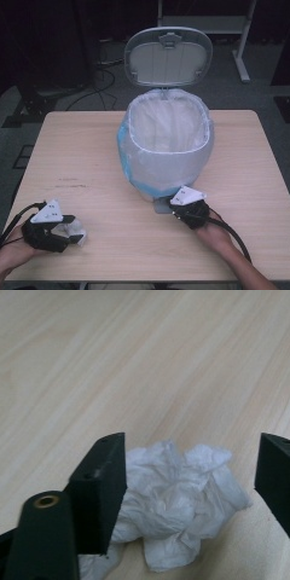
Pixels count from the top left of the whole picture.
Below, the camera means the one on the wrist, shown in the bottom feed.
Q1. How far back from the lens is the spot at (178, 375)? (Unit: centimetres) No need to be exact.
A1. 17cm

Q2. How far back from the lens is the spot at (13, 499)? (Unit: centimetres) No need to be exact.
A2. 15cm

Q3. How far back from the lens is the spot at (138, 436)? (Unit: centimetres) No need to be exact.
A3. 16cm

